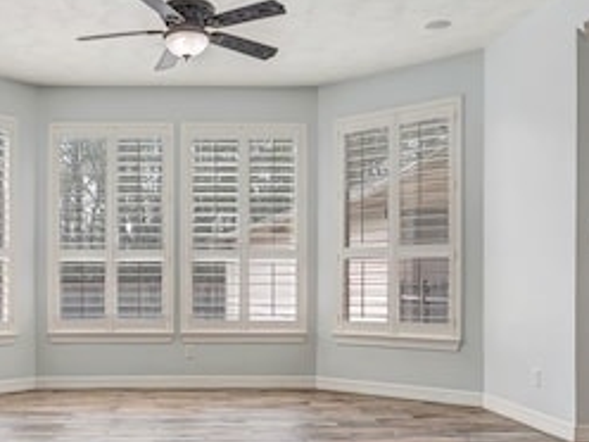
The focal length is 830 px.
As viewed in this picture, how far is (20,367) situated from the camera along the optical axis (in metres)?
7.66

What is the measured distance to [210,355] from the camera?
8175 mm

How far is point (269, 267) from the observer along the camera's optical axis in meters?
8.34

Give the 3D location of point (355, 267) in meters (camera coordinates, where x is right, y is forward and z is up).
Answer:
(0.55, 8.13, -0.46)

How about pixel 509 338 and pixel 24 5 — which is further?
pixel 509 338

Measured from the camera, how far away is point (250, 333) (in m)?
8.25

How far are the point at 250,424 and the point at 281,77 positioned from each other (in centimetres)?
349

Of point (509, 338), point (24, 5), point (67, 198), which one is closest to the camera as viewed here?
point (24, 5)

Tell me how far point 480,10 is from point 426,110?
4.83 ft

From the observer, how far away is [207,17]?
4792 millimetres

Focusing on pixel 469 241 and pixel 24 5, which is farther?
pixel 469 241

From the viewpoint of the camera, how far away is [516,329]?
669 cm

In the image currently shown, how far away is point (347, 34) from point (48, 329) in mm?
3922

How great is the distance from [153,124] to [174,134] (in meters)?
0.23

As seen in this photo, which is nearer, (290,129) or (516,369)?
(516,369)

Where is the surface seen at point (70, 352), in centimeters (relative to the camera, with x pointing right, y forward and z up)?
(-222, 793, -130)

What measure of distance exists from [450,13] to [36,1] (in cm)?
296

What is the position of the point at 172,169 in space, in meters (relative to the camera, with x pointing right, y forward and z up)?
(-1.23, 8.23, 0.50)

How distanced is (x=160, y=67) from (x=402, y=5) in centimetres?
180

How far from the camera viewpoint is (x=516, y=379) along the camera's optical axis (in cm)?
665

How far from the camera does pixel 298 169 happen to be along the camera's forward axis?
8430 mm

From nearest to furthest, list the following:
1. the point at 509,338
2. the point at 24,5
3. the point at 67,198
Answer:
the point at 24,5
the point at 509,338
the point at 67,198

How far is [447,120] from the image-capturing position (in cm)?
761
